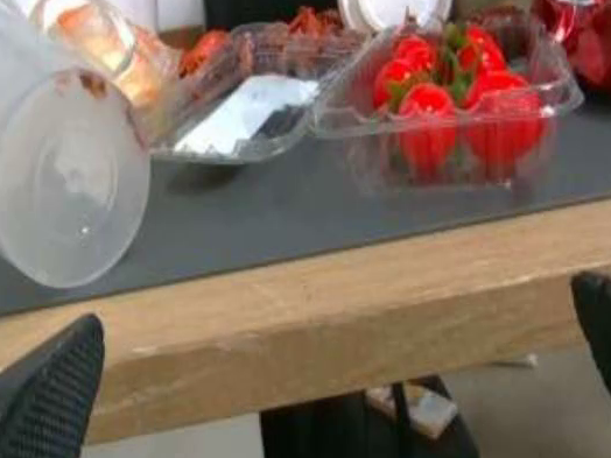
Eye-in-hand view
Depth of the spot at (450, 131) from the viewer? Reply in plain English.
Answer: In this image, the depth of the spot at (450, 131) is roughly 207 millimeters.
What's the distance from my viewpoint to the spot at (456, 46)? Reply in plain English.
Answer: The picture puts the spot at (456, 46) at a depth of 297 millimeters.
Please report the distance between the lens and the spot at (218, 188). Reply in plain English.
Answer: The depth of the spot at (218, 188) is 257 millimeters.
For the spot at (454, 42) and the spot at (405, 178), whose distance to the camera is larger? Reply in plain English.
Answer: Of the spot at (454, 42) and the spot at (405, 178), the more distant from the viewpoint is the spot at (454, 42).
what depth is the spot at (341, 229) at
Reply in plain English.
Answer: From where the picture was taken, the spot at (341, 229) is about 208 millimeters away.
Less than 200 millimeters from the camera: is that where the spot at (307, 195) is?
Answer: No.
